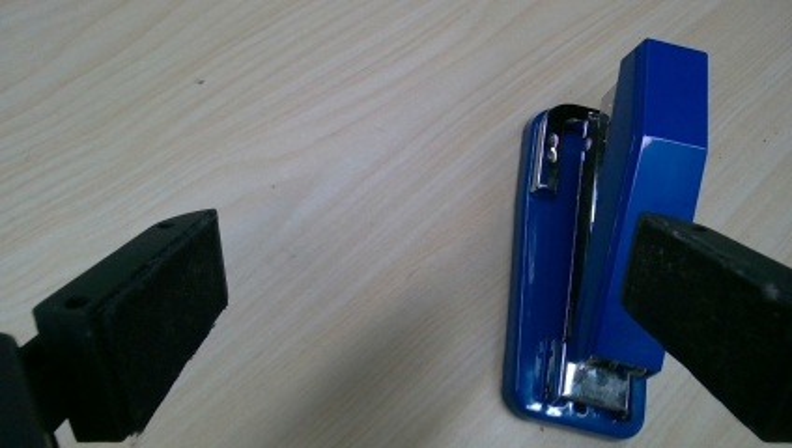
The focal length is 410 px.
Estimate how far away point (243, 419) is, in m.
0.14
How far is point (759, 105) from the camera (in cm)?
21.2
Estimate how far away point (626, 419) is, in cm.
14.2
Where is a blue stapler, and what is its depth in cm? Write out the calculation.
Pixel: (611, 159)
Endpoints: (555, 423), (635, 48)
Size in pixels = sqrt((635 - 555)^2 + (423 - 48)^2) = 383 px
Physical size: about 13.5 cm
Depth = focal length * physical size / size in pixels = 410 * 13.5 / 383 = 14.5 cm
